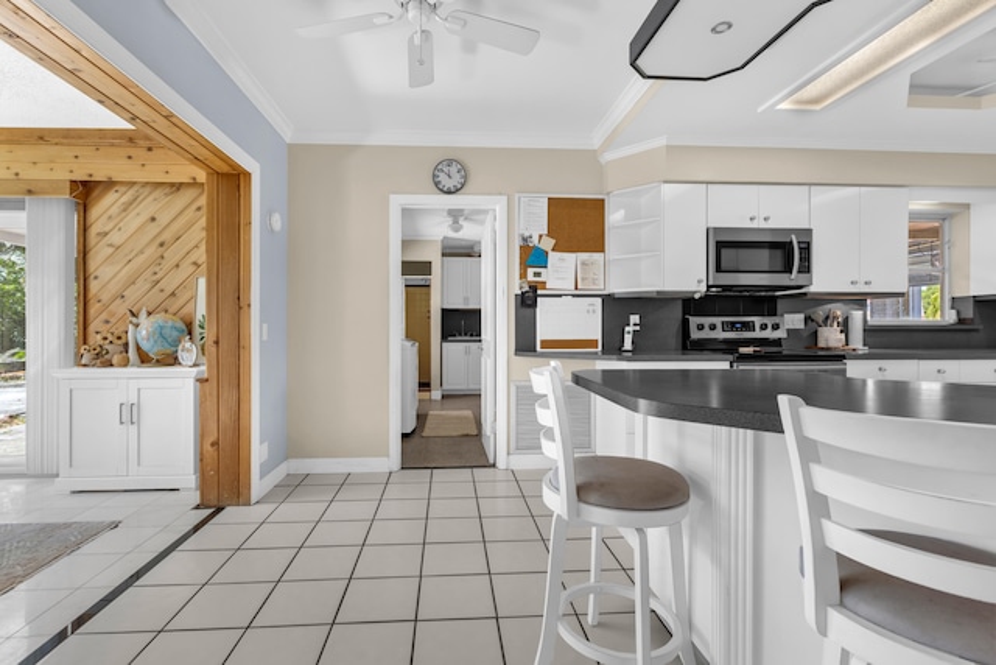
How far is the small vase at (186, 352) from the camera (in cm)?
340.8
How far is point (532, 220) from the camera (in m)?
3.779
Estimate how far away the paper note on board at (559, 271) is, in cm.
379.5
